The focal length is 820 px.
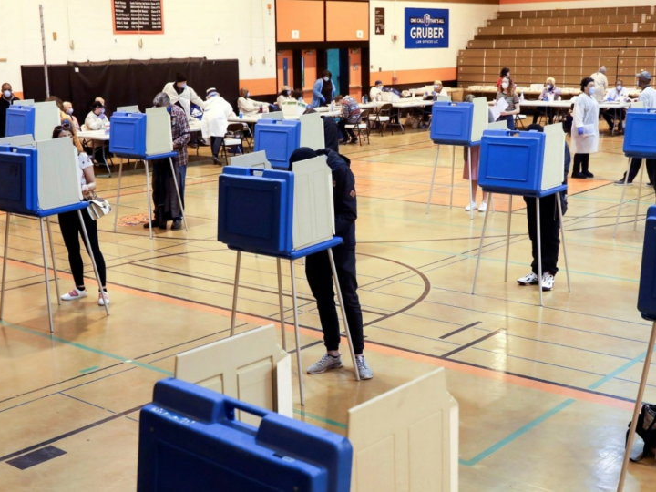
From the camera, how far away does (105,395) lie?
16.8 feet

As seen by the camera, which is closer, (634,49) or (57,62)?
(57,62)

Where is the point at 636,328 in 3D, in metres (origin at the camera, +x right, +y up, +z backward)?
(2.33, -0.62, -6.14)

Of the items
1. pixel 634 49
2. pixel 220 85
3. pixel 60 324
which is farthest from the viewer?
pixel 634 49

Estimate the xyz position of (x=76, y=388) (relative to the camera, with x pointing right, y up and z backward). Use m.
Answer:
(-1.60, -0.91, -5.27)

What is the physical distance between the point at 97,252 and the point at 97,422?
2358mm

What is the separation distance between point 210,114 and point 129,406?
1086 cm

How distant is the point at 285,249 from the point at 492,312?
8.43 ft

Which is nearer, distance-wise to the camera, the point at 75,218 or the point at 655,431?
the point at 655,431

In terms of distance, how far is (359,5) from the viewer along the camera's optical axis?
2320 centimetres

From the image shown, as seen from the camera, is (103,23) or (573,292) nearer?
(573,292)

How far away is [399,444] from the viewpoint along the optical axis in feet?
6.96

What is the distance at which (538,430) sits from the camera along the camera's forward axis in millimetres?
4489

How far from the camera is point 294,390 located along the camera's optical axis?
5.18 meters

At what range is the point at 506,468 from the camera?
4.07m

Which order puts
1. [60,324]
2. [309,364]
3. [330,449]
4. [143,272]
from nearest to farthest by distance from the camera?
1. [330,449]
2. [309,364]
3. [60,324]
4. [143,272]

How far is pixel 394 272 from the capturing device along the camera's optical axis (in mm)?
7853

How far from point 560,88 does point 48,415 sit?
20.9 m

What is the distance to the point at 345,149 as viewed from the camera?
57.5 ft

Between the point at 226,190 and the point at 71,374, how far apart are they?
5.79 ft

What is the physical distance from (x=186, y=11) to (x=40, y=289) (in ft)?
41.6

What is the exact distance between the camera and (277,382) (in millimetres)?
2589

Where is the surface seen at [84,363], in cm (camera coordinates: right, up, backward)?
(-168, -81, -570)
